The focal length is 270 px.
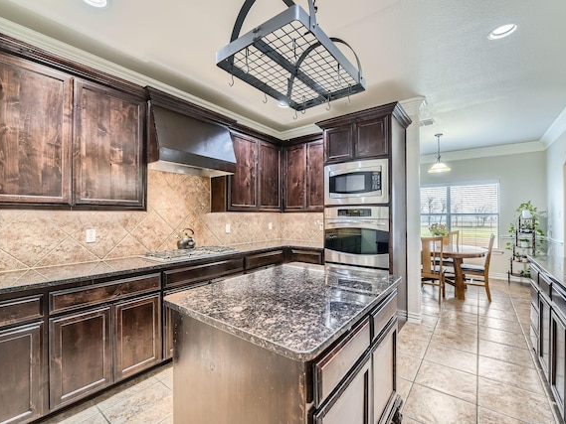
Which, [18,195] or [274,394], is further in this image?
[18,195]

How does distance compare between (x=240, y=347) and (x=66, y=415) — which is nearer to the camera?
(x=240, y=347)

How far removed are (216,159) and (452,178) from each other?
563cm

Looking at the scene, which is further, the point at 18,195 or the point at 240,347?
the point at 18,195

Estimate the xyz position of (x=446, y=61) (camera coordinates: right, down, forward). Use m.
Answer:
(1.53, -1.41, 2.54)

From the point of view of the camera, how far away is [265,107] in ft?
12.0

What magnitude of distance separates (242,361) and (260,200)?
2.98m

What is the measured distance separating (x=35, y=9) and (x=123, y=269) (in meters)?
1.93

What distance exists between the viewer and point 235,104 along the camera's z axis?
139 inches

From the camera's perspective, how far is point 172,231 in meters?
3.15

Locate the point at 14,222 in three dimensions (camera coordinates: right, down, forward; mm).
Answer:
(-2082, 85, 2083)

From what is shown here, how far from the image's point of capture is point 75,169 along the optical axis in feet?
7.13

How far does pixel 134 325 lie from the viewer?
7.22 ft

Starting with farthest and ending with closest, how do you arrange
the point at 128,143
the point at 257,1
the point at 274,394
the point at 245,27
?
the point at 128,143 → the point at 245,27 → the point at 257,1 → the point at 274,394

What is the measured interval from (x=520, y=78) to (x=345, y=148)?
1.91 m

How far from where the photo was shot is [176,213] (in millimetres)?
3198

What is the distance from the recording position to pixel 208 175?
3403mm

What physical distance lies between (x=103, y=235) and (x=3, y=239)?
67cm

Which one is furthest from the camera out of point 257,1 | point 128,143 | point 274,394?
point 128,143

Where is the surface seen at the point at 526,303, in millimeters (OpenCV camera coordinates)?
(3726, 1400, 4159)

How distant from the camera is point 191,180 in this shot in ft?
11.1

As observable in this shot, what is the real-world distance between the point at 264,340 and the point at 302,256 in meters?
2.96

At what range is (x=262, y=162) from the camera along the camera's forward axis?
4.01 metres
